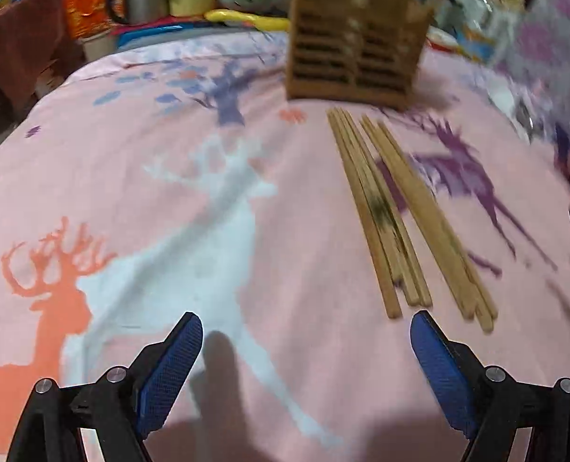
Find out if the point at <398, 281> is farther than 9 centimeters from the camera yes
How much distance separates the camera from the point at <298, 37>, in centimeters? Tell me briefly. The range from the camera to the point at <298, 37> is 23.9 centimeters.
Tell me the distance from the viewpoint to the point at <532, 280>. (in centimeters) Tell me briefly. The camera is separated from the point at <532, 280> by 15.6 centimeters.
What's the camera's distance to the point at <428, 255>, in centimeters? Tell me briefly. The point at <428, 255> has a depth from the camera of 16.7 centimeters.
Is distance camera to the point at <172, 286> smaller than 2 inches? no
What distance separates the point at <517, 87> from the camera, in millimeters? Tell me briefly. The point at <517, 87> has a depth from the camera of 483 millimeters.
